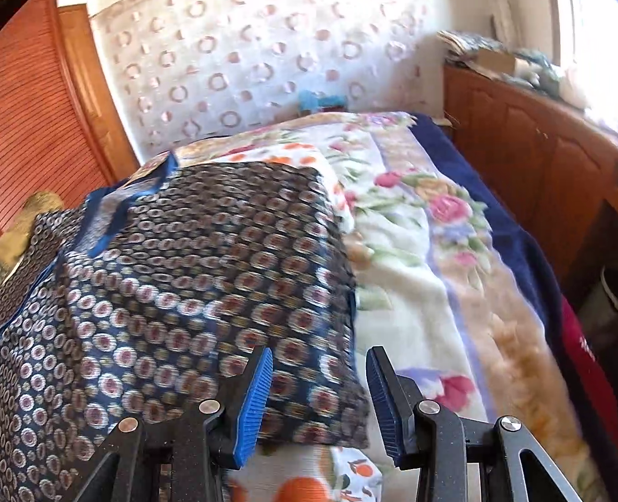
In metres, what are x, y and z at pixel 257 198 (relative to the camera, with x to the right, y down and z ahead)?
(-0.044, -0.045, 0.235)

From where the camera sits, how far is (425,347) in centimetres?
35.1

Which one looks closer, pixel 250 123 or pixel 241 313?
pixel 241 313

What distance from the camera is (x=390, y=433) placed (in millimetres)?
68

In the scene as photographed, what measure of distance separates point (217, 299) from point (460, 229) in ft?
1.693

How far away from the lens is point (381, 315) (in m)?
0.403

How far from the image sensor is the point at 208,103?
1.735 metres

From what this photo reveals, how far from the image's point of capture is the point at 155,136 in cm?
187.6

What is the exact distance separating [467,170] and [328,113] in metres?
0.737

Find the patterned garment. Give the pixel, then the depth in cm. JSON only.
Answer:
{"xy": [175, 300], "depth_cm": 15.9}

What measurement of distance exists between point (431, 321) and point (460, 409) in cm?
13.8

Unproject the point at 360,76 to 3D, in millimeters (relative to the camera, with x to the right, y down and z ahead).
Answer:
(314, -1148, 1573)

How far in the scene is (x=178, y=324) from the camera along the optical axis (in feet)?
0.483

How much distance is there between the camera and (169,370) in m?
0.130

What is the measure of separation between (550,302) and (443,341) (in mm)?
218

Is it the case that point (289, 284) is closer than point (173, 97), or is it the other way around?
point (289, 284)

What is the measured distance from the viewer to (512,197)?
105.0 cm

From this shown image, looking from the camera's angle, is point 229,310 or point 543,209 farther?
point 543,209
